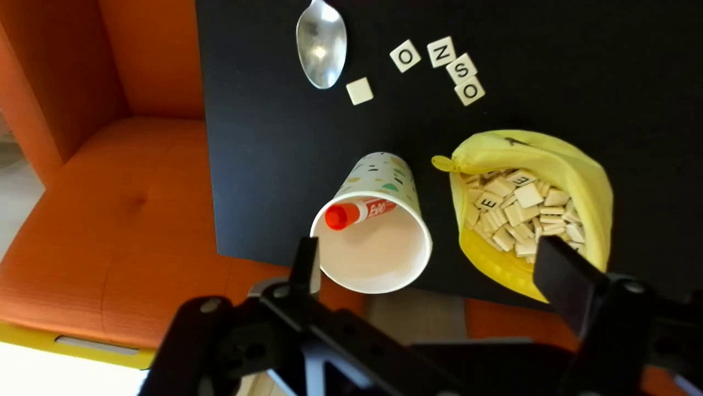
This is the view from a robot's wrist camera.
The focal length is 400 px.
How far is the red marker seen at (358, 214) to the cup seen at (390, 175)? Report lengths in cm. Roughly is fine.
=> approx. 5 centimetres
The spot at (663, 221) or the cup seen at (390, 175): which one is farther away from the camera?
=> the spot at (663, 221)
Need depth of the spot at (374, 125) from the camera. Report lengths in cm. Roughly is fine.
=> approx. 36 centimetres
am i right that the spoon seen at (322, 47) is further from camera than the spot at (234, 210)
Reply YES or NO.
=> NO
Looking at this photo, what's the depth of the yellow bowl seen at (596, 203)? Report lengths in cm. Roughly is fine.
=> approx. 31 centimetres
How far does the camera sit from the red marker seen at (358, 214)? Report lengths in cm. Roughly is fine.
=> approx. 29 centimetres
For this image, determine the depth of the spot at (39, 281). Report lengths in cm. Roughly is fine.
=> approx. 61 centimetres
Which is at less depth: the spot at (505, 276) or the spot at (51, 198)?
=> the spot at (505, 276)
